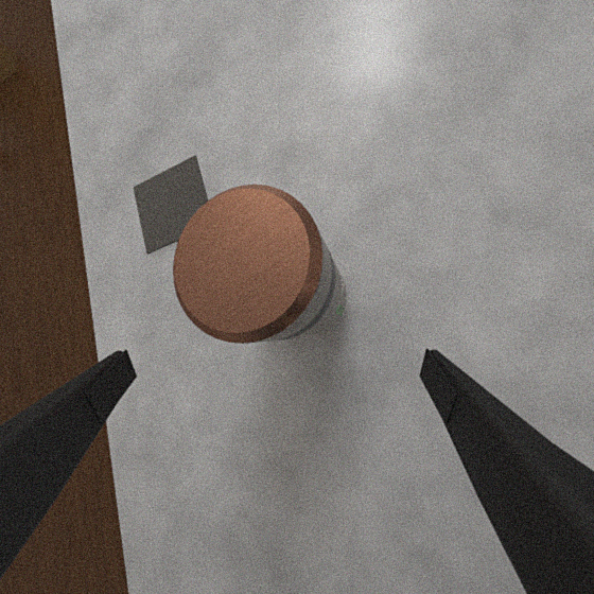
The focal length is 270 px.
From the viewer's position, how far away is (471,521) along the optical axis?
0.18 meters

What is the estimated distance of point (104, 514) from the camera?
127.5 centimetres

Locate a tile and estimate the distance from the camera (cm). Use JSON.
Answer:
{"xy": [169, 203], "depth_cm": 27.0}

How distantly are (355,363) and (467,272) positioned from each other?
0.341 feet

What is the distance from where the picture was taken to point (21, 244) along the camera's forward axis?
1650 mm

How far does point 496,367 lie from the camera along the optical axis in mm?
185

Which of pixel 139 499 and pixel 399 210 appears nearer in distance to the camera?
pixel 399 210

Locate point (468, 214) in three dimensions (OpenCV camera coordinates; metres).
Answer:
(0.126, -0.060, 0.201)

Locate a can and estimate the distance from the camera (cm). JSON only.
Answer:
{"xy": [257, 268], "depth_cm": 10.5}

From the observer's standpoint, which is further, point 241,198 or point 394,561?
point 394,561

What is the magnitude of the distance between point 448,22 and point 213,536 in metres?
0.46

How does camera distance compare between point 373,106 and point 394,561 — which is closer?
point 394,561

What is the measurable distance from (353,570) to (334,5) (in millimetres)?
463

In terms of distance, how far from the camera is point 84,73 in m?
0.33

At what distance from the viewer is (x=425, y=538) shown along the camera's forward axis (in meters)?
0.18

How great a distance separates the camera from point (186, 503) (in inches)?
9.02

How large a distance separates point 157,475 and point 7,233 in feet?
7.46

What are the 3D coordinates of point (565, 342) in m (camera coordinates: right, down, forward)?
(0.173, 0.029, 0.177)

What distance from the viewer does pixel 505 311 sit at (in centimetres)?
18.8
